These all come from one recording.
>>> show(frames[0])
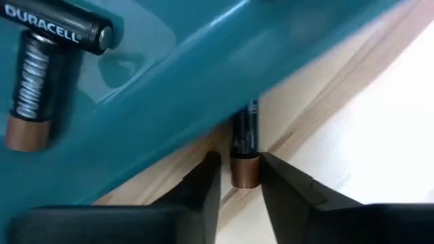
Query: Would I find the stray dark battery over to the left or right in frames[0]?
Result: left
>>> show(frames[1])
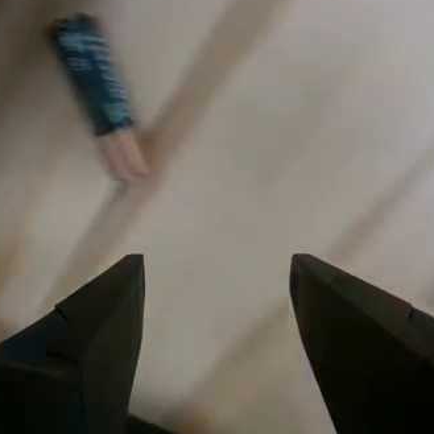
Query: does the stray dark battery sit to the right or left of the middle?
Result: left
